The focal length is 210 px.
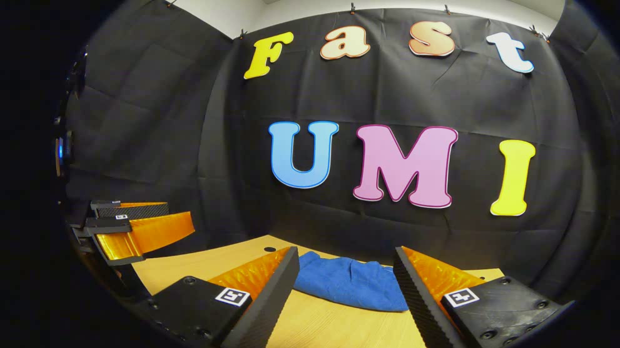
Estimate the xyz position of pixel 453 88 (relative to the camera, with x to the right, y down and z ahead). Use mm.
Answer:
(502, -347, 513)

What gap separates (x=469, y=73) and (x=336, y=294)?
98.2 cm

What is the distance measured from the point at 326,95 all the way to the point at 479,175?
2.222 ft

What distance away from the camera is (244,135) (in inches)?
37.69

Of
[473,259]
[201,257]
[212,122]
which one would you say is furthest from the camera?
[212,122]

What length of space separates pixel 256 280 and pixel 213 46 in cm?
130.2

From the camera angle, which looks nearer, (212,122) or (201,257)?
(201,257)

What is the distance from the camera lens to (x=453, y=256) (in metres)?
0.536

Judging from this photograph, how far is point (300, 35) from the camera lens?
78.9 centimetres

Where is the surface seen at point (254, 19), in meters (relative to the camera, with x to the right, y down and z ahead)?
(-0.493, -1.273, 1.007)

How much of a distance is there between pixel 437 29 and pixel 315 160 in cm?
88.1

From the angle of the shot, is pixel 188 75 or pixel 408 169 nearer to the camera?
pixel 408 169

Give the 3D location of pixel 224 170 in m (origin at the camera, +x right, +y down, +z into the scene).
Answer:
(-0.455, -0.015, 0.986)

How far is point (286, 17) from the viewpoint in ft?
2.870

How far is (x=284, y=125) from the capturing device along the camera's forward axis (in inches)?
32.85

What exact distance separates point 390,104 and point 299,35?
2.163 ft

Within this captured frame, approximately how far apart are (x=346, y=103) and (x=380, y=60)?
25.0cm

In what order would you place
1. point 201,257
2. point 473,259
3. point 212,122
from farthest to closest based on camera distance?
point 212,122
point 201,257
point 473,259

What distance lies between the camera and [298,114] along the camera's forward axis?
806 mm

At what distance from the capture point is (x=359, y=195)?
0.705 metres

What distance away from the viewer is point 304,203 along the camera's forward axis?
2.750 feet

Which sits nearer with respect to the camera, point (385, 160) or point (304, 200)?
point (385, 160)

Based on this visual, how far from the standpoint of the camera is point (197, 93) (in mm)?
865
